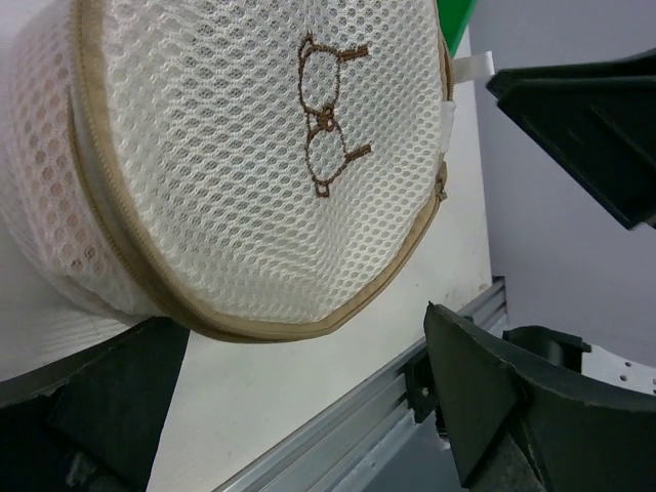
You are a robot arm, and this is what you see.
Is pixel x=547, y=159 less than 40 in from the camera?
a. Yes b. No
a. Yes
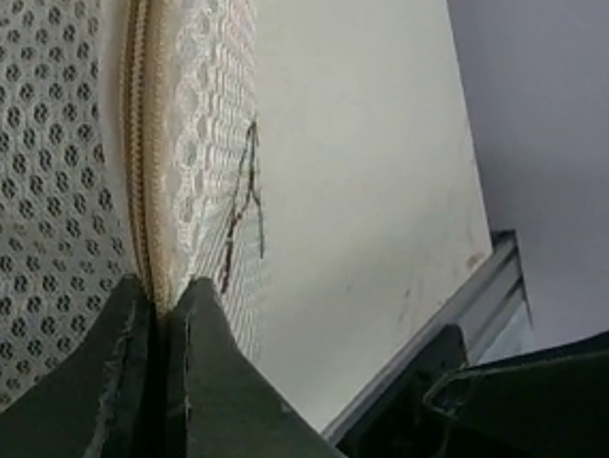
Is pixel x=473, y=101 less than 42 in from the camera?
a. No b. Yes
b. Yes
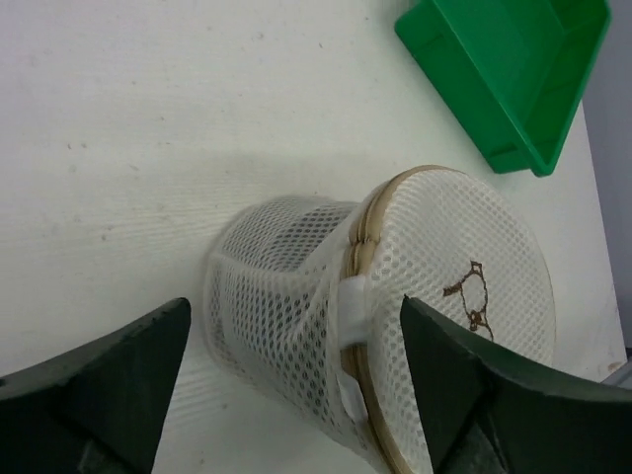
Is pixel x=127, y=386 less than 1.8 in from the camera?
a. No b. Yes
a. No
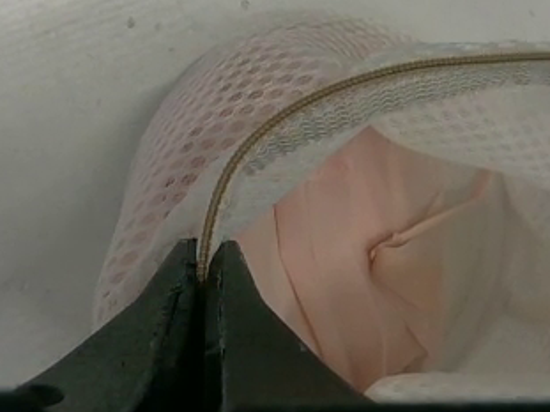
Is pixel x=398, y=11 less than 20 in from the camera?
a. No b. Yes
b. Yes
